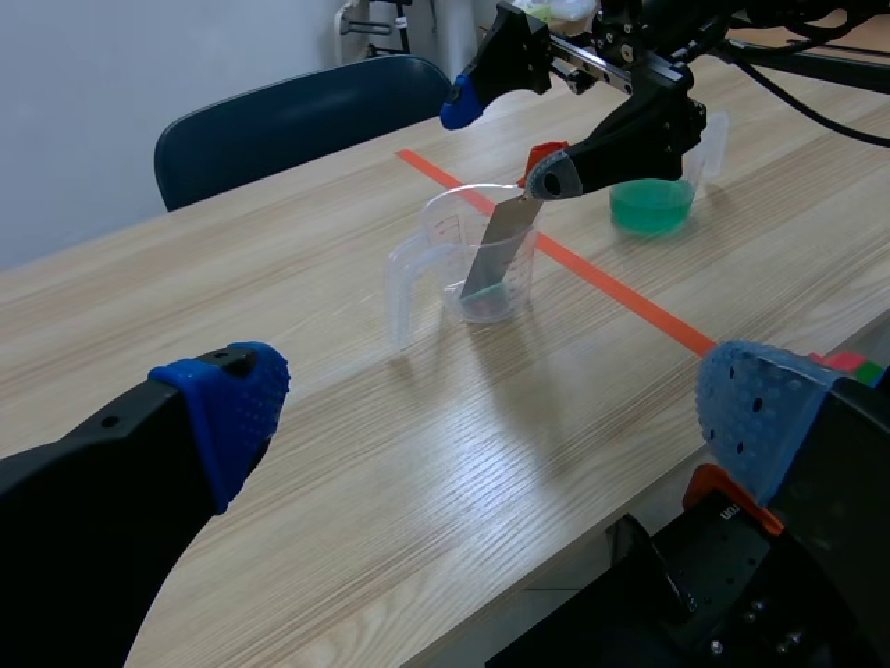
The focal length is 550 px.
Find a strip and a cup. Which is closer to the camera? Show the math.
Strip: at (607, 284), depth ≈ 46.8 cm
Cup: at (449, 256), depth ≈ 39.5 cm
Comparison: 39.5 < 46.8
Closer: cup
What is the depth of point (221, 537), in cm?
33.4
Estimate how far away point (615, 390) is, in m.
0.384
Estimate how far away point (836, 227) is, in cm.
49.2
